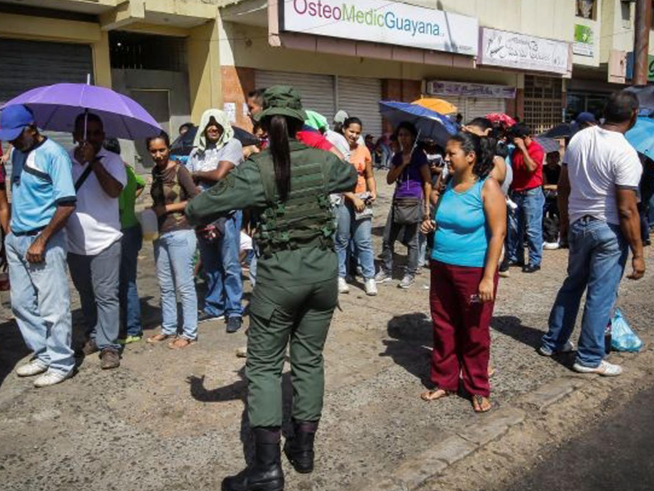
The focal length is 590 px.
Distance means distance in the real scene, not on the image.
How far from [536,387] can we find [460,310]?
2.77ft

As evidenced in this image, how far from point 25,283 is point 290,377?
191cm

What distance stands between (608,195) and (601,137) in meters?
0.40

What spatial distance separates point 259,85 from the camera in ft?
48.2

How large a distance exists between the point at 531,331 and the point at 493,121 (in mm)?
3943

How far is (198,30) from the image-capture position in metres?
14.0

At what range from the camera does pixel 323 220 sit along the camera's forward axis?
2826mm

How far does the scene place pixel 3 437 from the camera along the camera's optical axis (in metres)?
3.38

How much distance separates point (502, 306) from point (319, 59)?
1161cm

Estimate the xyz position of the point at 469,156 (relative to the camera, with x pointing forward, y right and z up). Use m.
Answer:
(3.54, 0.86, 0.54)

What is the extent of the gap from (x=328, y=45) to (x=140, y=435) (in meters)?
11.8

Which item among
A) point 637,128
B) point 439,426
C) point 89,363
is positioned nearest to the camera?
point 439,426

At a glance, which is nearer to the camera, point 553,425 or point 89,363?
point 553,425

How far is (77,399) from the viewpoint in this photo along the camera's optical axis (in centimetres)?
382

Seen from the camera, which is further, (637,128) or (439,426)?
(637,128)

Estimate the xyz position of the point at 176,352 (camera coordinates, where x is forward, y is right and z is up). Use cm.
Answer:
(462, -118, -84)

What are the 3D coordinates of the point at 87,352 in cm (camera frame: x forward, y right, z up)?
(458, -187, -83)

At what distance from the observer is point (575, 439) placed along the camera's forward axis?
349cm

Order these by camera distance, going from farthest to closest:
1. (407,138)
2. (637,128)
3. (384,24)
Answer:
(384,24) > (407,138) > (637,128)

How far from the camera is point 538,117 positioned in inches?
948

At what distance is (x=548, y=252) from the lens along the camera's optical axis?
8438 millimetres

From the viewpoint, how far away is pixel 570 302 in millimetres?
4427

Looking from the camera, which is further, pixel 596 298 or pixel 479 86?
pixel 479 86
